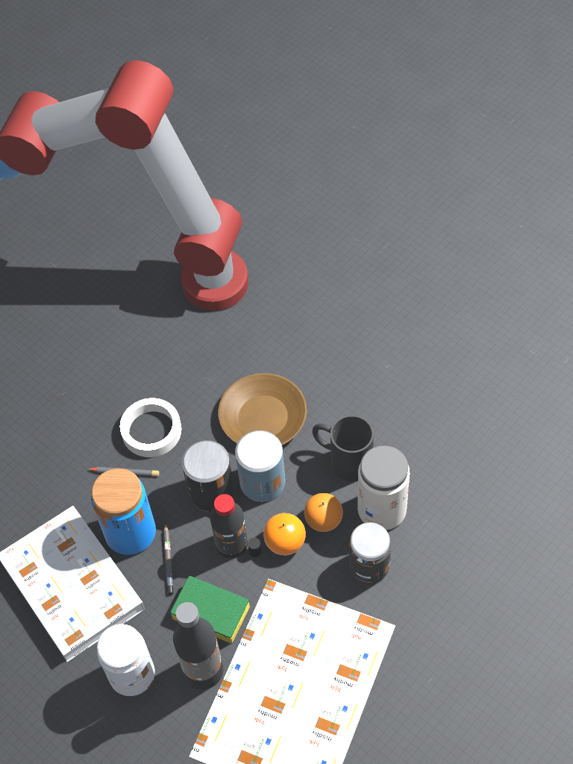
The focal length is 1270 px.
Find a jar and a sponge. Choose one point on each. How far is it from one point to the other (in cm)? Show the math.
Jar: at (369, 552), depth ≈ 189.2 cm
Sponge: at (214, 606), depth ≈ 192.9 cm
Offset in the image plane ≈ 24.9 cm
Depth offset = 192.9 − 189.2 = 3.7 cm
Distance = √(offset in the image plane² + depth offset²) = √(24.9² + 3.7²) = 25.2 cm
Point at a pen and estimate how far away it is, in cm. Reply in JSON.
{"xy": [135, 471], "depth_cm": 207.9}
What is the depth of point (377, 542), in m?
1.90
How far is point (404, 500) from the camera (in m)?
1.96
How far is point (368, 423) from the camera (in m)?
2.01
